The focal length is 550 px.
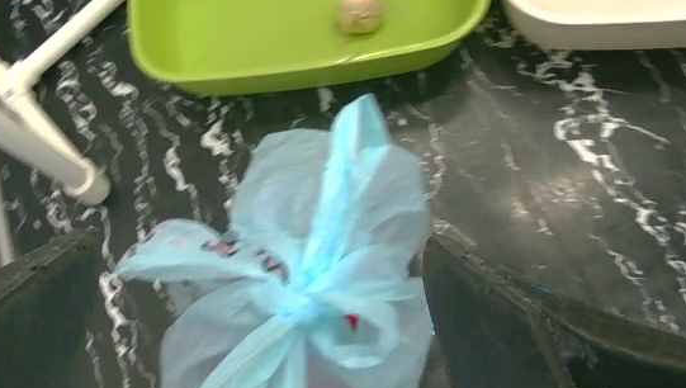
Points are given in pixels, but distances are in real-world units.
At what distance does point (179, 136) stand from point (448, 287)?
499 mm

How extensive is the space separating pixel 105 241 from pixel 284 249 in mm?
328

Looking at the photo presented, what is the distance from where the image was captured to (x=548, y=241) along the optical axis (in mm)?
513

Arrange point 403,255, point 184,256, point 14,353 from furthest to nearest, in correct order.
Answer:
point 403,255
point 184,256
point 14,353

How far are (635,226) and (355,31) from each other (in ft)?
1.044

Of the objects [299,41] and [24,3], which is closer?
[299,41]

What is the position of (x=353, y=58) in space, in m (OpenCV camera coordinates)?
(0.008, -0.122, 0.496)

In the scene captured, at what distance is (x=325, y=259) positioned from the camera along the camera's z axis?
300 millimetres

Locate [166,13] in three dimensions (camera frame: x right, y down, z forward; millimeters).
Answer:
(-201, -207, 599)

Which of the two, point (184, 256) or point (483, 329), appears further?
point (184, 256)

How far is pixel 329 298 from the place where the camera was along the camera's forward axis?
0.287 meters

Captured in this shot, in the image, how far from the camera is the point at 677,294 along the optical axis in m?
0.491

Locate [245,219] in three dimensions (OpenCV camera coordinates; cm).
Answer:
(-6.5, 1.7, 35.6)

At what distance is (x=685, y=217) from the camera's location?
50.9 centimetres

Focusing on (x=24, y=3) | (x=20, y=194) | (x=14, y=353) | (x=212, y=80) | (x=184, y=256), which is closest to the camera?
(x=14, y=353)

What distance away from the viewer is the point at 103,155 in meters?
0.587

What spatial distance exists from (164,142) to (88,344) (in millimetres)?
224

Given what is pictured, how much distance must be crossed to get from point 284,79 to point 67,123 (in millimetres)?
278

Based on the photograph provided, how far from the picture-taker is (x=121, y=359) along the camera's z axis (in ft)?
1.693

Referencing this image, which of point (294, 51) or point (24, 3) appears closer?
point (294, 51)

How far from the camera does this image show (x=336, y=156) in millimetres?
304

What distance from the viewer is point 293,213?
1.131ft

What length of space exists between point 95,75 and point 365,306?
0.494 m
